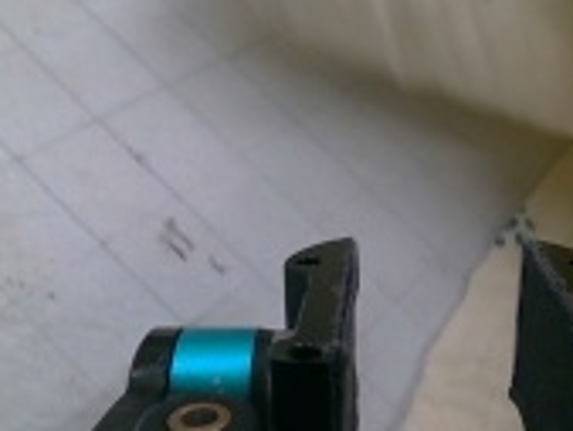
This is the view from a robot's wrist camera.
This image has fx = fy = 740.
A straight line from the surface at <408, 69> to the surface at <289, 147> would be 4.4 cm long.
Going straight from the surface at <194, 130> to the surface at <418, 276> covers 6.0 cm.
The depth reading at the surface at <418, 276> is 16.5 cm.
